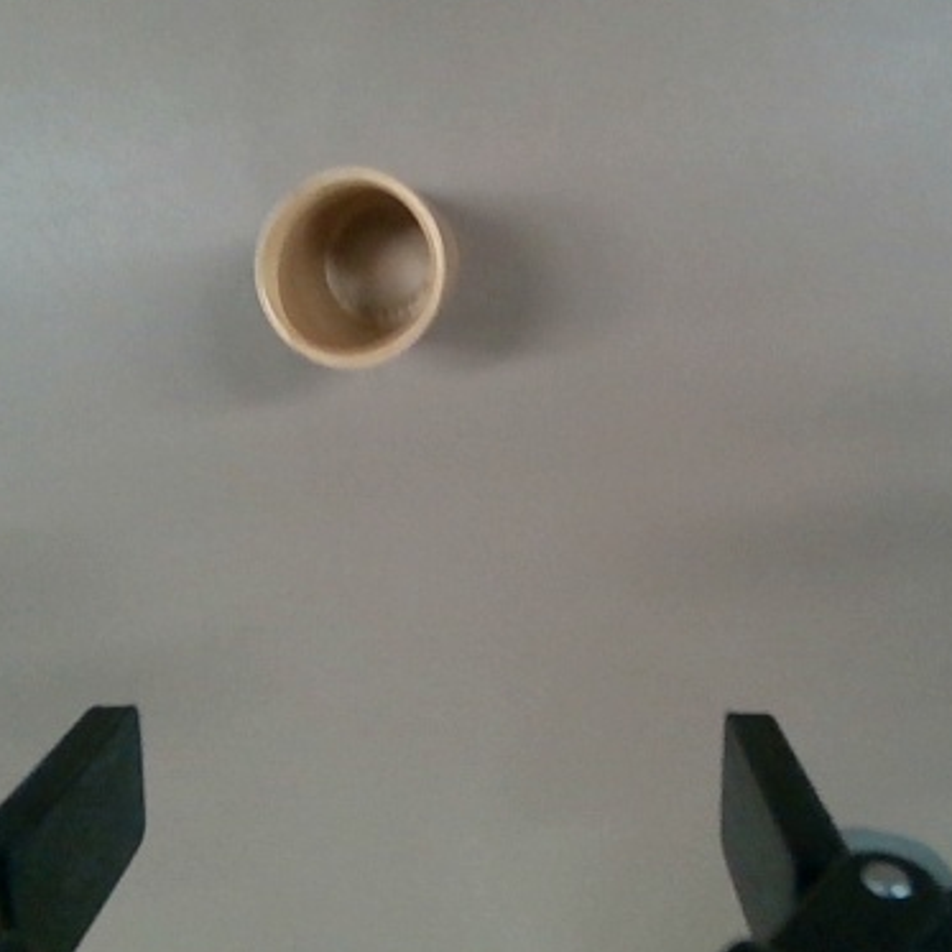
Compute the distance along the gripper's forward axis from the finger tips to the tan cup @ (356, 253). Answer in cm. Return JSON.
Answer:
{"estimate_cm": 37.8}
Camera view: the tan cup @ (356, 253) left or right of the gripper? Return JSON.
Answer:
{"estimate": "left"}
